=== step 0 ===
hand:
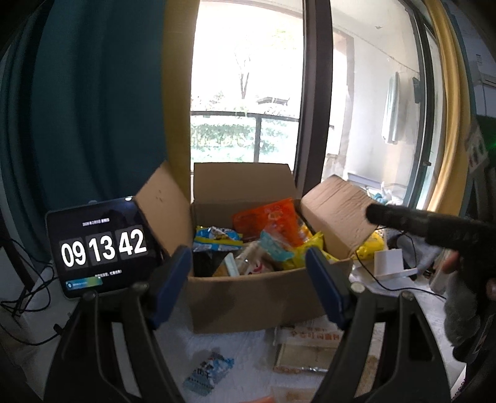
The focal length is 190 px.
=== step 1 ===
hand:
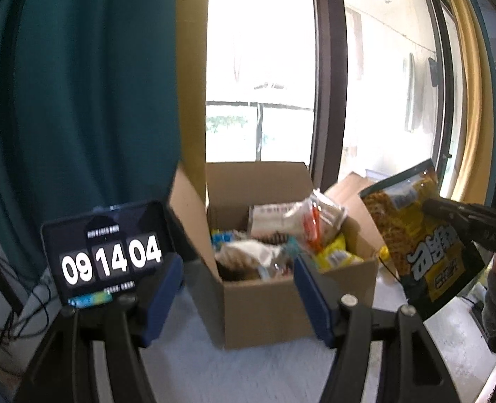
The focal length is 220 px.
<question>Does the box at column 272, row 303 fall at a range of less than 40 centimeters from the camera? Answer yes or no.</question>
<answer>yes</answer>
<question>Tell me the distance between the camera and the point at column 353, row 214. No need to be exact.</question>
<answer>The camera is 41 centimeters from the point at column 353, row 214.</answer>
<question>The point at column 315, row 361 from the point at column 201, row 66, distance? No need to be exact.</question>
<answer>I'd say 51 centimeters.</answer>
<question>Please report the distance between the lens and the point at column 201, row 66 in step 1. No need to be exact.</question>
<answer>About 31 centimeters.</answer>
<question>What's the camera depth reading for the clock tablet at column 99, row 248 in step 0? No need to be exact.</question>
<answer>Its depth is about 28 centimeters.</answer>
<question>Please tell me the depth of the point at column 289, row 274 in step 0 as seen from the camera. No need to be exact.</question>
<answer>Maybe 24 centimeters.</answer>
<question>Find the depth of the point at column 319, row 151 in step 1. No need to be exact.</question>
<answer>56 centimeters or so.</answer>
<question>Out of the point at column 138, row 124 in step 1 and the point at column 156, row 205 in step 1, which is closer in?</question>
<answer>It's the point at column 138, row 124 in step 1.</answer>
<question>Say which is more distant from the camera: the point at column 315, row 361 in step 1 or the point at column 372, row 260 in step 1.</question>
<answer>The farther one is the point at column 372, row 260 in step 1.</answer>
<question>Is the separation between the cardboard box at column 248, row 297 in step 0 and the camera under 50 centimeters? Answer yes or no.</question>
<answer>yes</answer>
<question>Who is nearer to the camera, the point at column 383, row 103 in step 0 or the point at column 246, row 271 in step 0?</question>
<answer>That would be the point at column 246, row 271 in step 0.</answer>
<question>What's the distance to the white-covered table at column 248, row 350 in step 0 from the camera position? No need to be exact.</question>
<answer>Maybe 24 centimeters.</answer>
